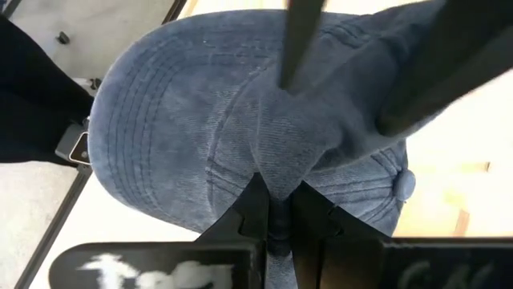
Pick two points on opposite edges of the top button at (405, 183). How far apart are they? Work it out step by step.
True size ≈ 1.6 cm
Edges: (399, 200), (411, 171)
Size in pixels = √((411 - 399)² + (200 - 171)²) = 31 px
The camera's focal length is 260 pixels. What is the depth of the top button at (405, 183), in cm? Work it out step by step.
Distance from the camera = focal length · true size / size in pixels = 260 · 1.6 / 31 = 13.4 cm
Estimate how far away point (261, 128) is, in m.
0.096
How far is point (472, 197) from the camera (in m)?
0.325
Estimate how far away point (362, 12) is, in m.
0.402
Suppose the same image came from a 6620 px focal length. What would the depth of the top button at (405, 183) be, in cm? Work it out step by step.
Distance from the camera = focal length · true size / size in pixels = 6620 · 1.6 / 31 = 341.7 cm
